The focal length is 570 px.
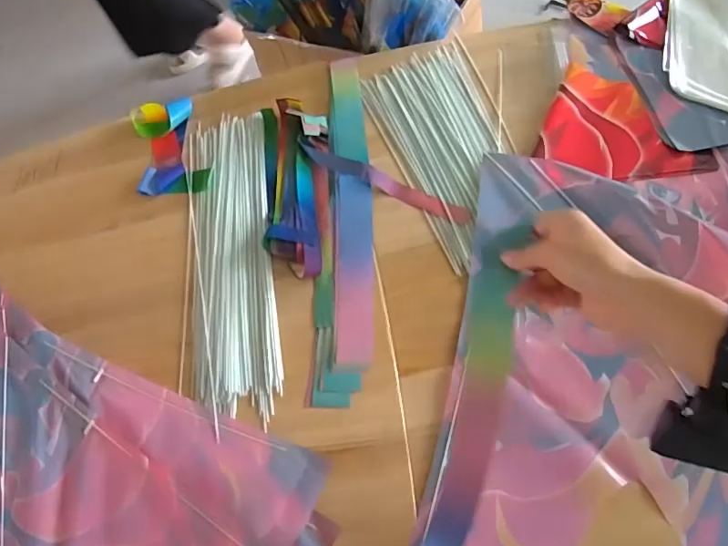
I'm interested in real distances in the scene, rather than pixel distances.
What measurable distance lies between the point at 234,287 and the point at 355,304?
141 millimetres

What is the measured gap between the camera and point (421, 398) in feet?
1.80

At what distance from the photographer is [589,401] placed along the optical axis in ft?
1.72

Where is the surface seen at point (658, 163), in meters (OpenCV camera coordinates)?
(0.400, -0.136, 0.664)

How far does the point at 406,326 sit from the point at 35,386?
428mm

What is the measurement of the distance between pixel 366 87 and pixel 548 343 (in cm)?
43.6

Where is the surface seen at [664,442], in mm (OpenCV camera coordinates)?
(205, 108, 323)

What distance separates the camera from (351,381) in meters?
0.56

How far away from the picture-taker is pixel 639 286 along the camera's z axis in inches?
13.60

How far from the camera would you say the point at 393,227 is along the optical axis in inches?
25.81

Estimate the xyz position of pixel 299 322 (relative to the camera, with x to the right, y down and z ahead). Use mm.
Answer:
(-69, 53, 599)

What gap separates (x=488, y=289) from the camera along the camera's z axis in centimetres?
45.6

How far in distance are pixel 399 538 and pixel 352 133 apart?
494 millimetres

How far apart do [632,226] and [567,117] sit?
0.19 metres

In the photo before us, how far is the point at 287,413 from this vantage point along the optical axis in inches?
21.66

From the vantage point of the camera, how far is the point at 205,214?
69.3cm

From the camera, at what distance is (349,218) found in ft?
2.16
